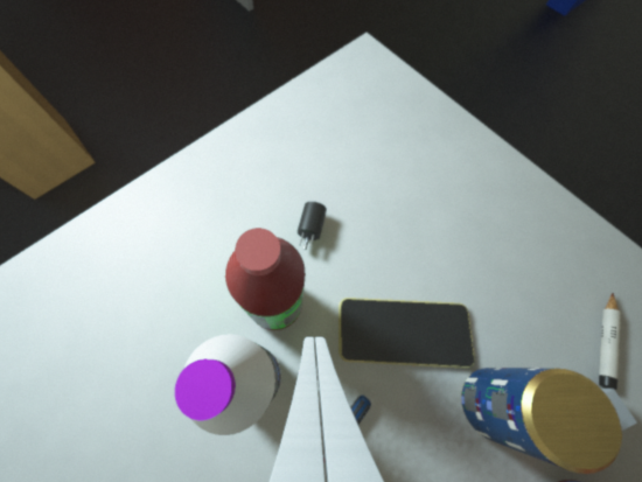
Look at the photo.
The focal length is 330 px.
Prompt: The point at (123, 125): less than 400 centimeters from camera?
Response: Yep.

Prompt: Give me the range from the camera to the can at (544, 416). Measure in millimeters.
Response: 272 millimeters or so.

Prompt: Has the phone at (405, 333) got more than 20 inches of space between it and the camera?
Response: Nope.

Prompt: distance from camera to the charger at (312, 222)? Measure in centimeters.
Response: 40.3 centimeters.

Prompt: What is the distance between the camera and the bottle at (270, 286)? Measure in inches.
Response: The depth is 9.3 inches.

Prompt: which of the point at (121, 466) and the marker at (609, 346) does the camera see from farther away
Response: I think the marker at (609, 346).

